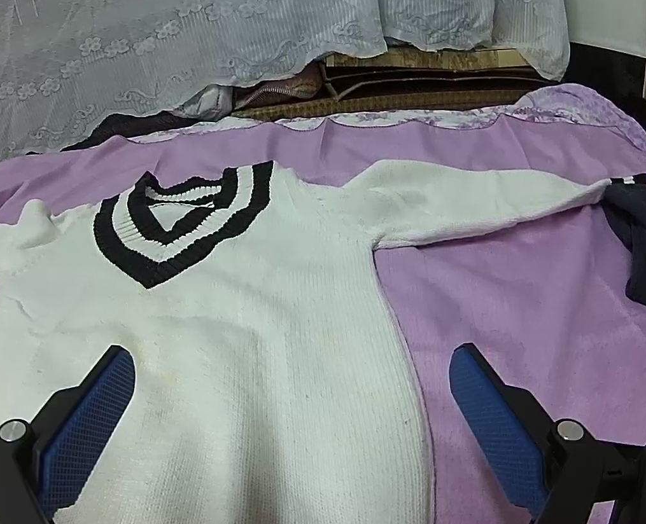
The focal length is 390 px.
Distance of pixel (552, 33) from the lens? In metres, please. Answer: 0.617m
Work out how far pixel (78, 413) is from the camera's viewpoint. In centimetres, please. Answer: 7.3cm
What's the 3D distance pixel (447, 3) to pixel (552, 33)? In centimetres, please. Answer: 26.7cm
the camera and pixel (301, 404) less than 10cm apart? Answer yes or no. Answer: No
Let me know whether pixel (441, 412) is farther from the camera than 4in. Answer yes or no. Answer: Yes
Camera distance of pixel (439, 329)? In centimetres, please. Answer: 23.5cm
